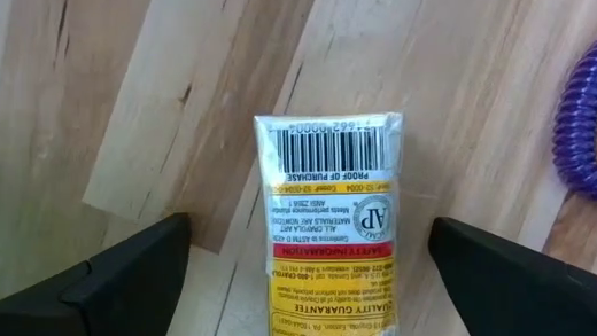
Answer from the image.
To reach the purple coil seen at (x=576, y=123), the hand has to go right.
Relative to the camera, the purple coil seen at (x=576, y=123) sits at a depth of nine centimetres.
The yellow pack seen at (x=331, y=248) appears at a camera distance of eight centimetres.
